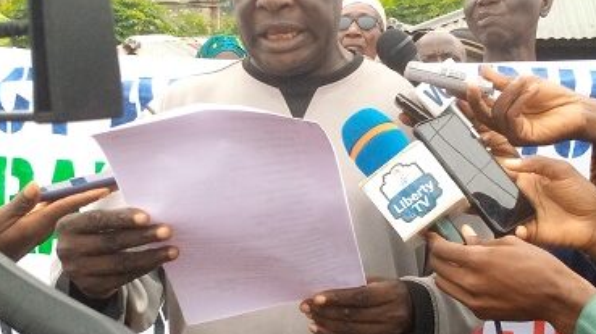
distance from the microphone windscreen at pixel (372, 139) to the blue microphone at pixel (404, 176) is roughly 0.1 meters
